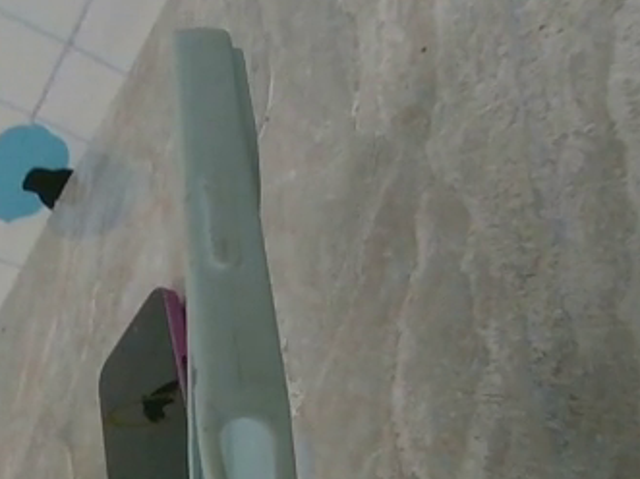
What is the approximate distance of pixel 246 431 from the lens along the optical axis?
8.2cm

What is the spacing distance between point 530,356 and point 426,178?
6.9cm

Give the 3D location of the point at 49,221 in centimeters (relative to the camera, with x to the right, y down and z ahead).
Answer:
(-20.2, -1.4, 55.5)

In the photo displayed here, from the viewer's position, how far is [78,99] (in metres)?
0.529

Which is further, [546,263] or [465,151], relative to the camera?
[465,151]

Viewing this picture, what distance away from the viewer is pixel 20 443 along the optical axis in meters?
0.459

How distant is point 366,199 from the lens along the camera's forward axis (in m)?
0.248

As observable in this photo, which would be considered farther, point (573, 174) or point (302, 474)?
point (302, 474)

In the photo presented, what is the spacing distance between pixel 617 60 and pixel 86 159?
1.344 ft

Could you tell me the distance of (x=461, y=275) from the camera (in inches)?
8.03

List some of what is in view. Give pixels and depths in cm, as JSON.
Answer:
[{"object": "case", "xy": [223, 338], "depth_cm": 9.0}]

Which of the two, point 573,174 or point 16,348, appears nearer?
point 573,174

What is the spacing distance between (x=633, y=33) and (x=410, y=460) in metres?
0.117

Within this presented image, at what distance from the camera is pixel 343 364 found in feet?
0.757

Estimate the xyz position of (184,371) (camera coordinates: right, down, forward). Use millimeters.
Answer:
(-53, 52, 290)

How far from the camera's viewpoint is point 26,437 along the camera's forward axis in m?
0.456

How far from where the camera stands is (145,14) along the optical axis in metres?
0.503

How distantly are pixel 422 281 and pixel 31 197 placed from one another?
1.422 feet
